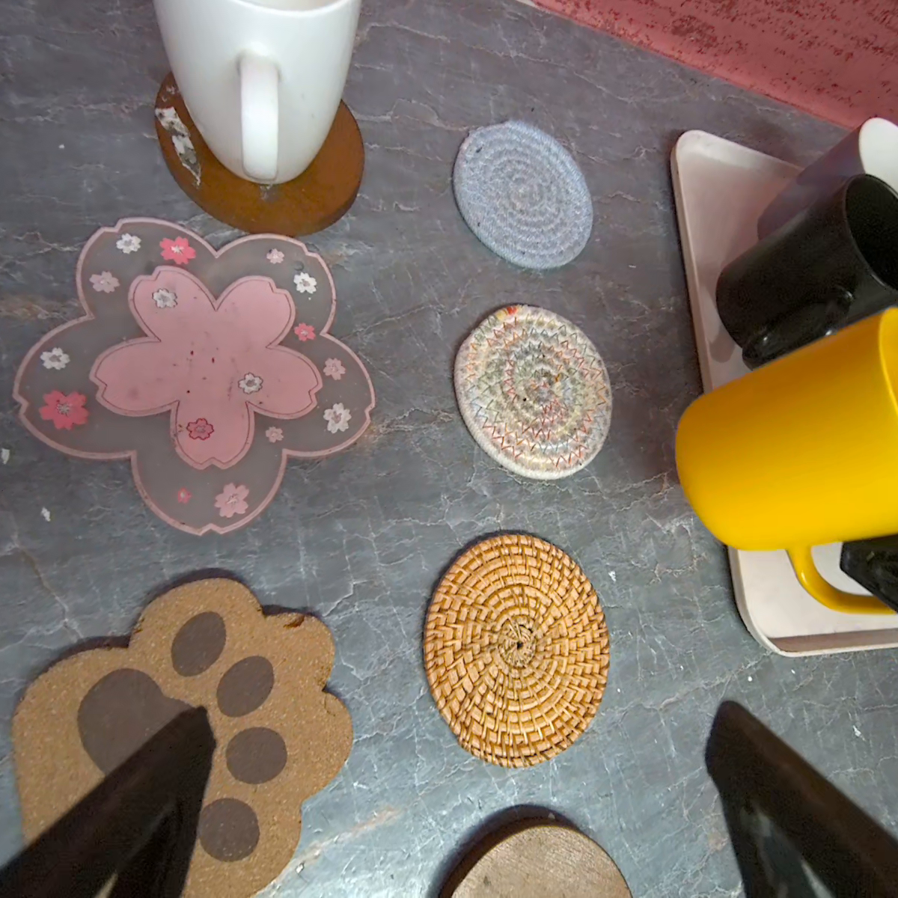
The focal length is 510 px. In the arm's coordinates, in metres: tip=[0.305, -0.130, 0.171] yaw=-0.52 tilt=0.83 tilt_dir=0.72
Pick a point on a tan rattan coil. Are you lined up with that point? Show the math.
Tan rattan coil: at (516, 649)
Where the gripper would land if lowered vertically: (340, 667)
Error right in the picture ≈ 0.091 m
Error up in the picture ≈ 0.005 m
Picture right, in the arm's axes = (cos(yaw), sin(yaw)) = (cos(-0.52), sin(-0.52)) = (0.868, -0.497)
Picture up, in the arm's axes = (-sin(yaw), cos(yaw)) = (0.497, 0.868)
Move = error right × picture right + error up × picture up = 0.091 × (0.868, -0.497) + 0.005 × (0.497, 0.868) = (0.081, -0.041) m
Goal = tip + move = (0.305, -0.130) + (0.081, -0.041) = (0.386, -0.171) m
Distance to move = √(0.081² + (-0.041)²) = 0.091 m
Lined up (within 0.02 m)? 0.091 ≥ 0.02, so no
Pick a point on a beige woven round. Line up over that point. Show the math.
Beige woven round: at (531, 390)
Where the gripper would land if lowered vertically: (340, 667)
Error right in the picture ≈ 0.104 m
Error up in the picture ≈ 0.144 m
Picture right, in the arm's axes = (cos(yaw), sin(yaw)) = (cos(-0.52), sin(-0.52)) = (0.868, -0.497)
Picture up, in the arm's axes = (-sin(yaw), cos(yaw)) = (0.497, 0.868)
Move = error right × picture right + error up × picture up = 0.104 × (0.868, -0.497) + 0.144 × (0.497, 0.868) = (0.162, 0.073) m
Goal = tip + move = (0.305, -0.130) + (0.162, 0.073) = (0.467, -0.057) m
Distance to move = √(0.162² + 0.073²) = 0.178 m
Already lined up (within 0.02 m)? 0.178 ≥ 0.02, so no
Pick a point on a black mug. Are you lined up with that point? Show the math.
Black mug: at (819, 272)
Where the gripper would land if lowered vertically: (340, 667)
Error right in the picture ≈ 0.273 m
Error up in the picture ≈ 0.213 m
Picture right, in the arm's axes = (cos(yaw), sin(yaw)) = (cos(-0.52), sin(-0.52)) = (0.868, -0.497)
Picture up, in the arm's axes = (-sin(yaw), cos(yaw)) = (0.497, 0.868)
Move = error right × picture right + error up × picture up = 0.273 × (0.868, -0.497) + 0.213 × (0.497, 0.868) = (0.343, 0.049) m
Goal = tip + move = (0.305, -0.130) + (0.343, 0.049) = (0.648, -0.081) m
Distance to move = √(0.343² + 0.049²) = 0.346 m
Lined up (within 0.02 m)? 0.346 ≥ 0.02, so no
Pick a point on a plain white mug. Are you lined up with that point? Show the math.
Plain white mug: at (257, 77)
Where the gripper would land if lowered vertically: (340, 667)
Error right in the picture ≈ -0.057 m
Error up in the picture ≈ 0.198 m
Picture right, in the arm's axes = (cos(yaw), sin(yaw)) = (cos(-0.52), sin(-0.52)) = (0.868, -0.497)
Picture up, in the arm's axes = (-sin(yaw), cos(yaw)) = (0.497, 0.868)
Move = error right × picture right + error up × picture up = -0.057 × (0.868, -0.497) + 0.198 × (0.497, 0.868) = (0.049, 0.200) m
Goal = tip + move = (0.305, -0.130) + (0.049, 0.200) = (0.354, 0.070) m
Distance to move = √(0.049² + 0.200²) = 0.206 m
Lined up (within 0.02 m)? 0.206 ≥ 0.02, so no
